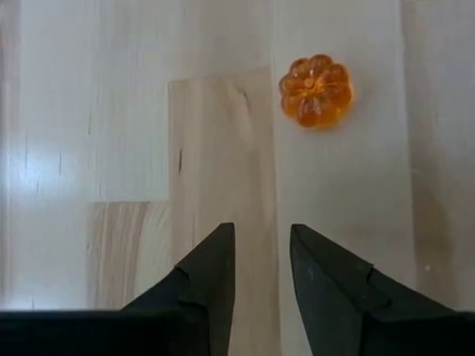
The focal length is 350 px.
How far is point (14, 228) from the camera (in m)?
0.169
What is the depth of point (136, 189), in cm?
14.3
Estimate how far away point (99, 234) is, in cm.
14.9
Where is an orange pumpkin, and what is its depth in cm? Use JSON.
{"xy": [316, 89], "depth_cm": 11.0}
